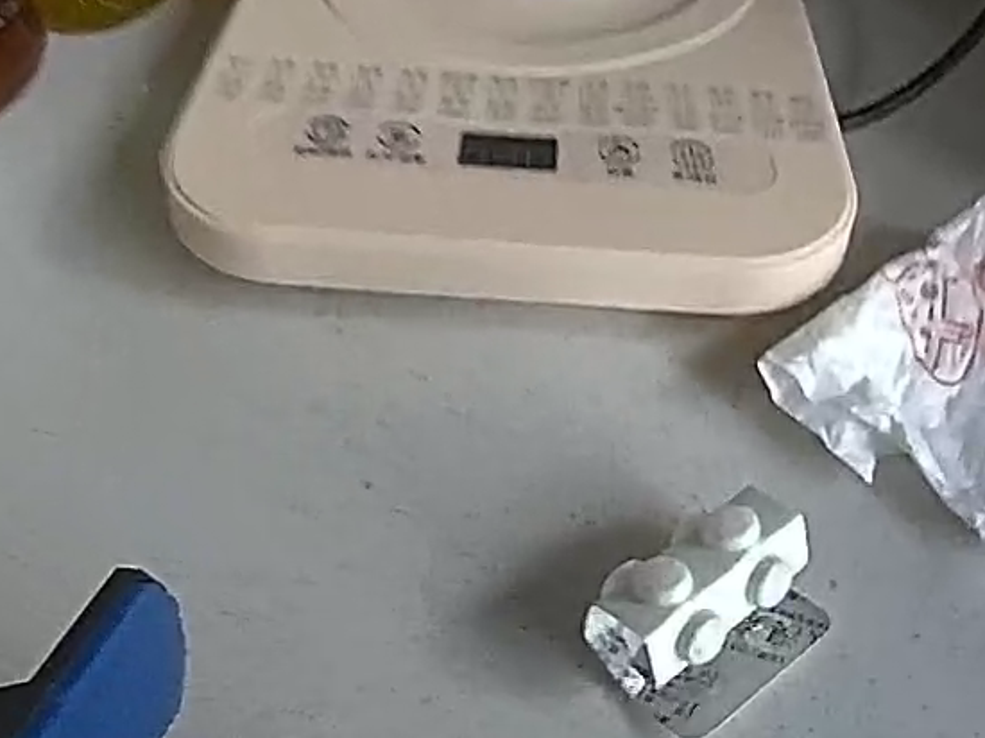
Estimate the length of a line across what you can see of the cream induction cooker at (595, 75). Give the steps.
Physical span ≈ 16.7 cm
Opposite edges: (214, 49), (829, 92)
Span in the image = sqrt((829 - 214)^2 + (92 - 49)^2) = 617 px
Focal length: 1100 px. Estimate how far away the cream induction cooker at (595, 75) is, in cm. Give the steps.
Distance = focal length * physical span / span in the image = 1100 * 16.7 / 617 = 29.8 cm
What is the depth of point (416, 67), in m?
0.284
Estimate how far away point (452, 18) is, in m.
0.303
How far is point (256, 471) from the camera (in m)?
0.222
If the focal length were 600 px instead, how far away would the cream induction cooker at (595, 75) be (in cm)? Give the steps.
Distance = focal length * physical span / span in the image = 600 * 16.7 / 617 = 16.2 cm
